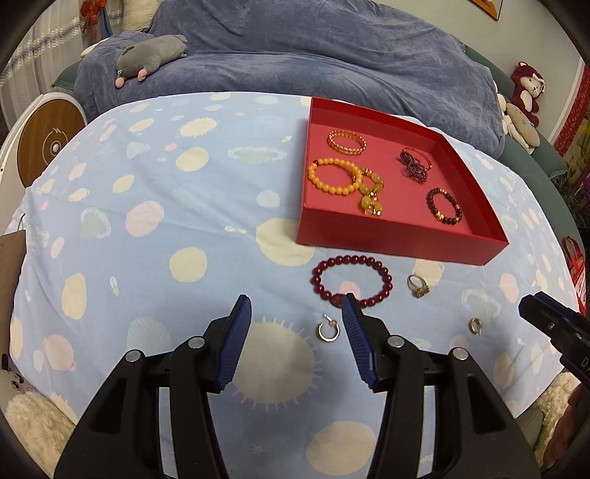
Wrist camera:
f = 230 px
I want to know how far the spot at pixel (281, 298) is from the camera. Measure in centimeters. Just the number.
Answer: 17.0
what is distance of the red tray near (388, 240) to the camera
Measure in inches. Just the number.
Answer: 7.2
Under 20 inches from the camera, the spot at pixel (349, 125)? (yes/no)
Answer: Yes.
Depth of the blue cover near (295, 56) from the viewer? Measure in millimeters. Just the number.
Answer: 819
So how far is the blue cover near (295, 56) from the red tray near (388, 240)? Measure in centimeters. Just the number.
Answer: 108.0
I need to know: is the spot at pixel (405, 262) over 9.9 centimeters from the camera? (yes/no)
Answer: Yes.
